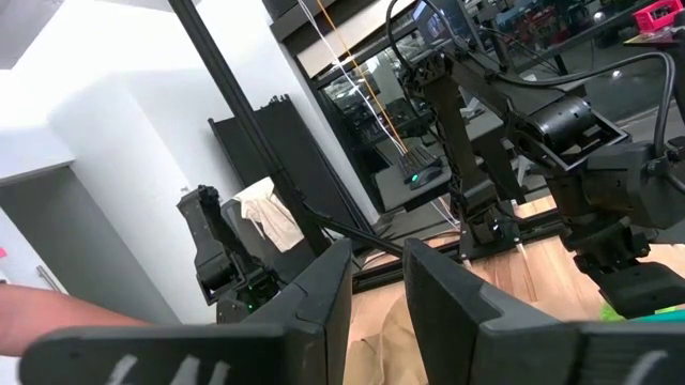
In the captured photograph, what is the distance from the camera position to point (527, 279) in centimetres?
58.8

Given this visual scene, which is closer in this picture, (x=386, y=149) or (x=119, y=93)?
(x=119, y=93)

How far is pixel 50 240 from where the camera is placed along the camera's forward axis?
123.55 inches

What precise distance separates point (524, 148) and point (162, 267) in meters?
3.78

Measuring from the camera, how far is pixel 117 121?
3.05m

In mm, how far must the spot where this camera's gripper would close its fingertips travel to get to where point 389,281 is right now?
733

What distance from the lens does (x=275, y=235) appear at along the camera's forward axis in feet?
6.70

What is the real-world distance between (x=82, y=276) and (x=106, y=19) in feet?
7.66

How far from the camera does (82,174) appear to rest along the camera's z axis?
11.004 ft

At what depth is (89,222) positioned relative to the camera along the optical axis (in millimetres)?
3366

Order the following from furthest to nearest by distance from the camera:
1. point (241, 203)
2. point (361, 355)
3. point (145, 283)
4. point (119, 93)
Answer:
point (145, 283)
point (119, 93)
point (241, 203)
point (361, 355)

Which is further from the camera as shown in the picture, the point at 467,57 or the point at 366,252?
the point at 366,252

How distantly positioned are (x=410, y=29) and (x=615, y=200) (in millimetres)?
3140

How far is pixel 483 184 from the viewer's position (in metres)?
0.67

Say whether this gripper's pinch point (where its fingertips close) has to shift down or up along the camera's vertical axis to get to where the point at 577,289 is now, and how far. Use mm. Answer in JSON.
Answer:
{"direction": "down", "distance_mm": 125}

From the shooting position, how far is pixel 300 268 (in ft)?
6.81

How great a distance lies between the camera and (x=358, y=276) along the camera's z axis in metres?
0.89

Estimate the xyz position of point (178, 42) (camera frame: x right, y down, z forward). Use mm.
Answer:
(-1679, -1477, 3384)

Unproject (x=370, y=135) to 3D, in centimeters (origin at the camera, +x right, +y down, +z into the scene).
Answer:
(22.7, -60.1, 365.1)

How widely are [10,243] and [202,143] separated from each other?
1770 mm

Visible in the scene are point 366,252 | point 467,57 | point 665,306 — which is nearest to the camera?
point 665,306

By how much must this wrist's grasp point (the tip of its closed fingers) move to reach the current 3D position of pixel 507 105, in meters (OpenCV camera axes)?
(0.179, -0.123, 0.305)

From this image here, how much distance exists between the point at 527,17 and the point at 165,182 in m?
3.50

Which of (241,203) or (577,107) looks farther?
(241,203)

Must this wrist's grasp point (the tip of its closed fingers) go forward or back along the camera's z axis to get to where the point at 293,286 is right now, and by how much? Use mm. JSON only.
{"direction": "back", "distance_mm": 36}

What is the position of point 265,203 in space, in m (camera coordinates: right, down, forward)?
(-0.485, 0.065, 2.028)

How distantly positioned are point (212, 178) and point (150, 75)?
1067 millimetres
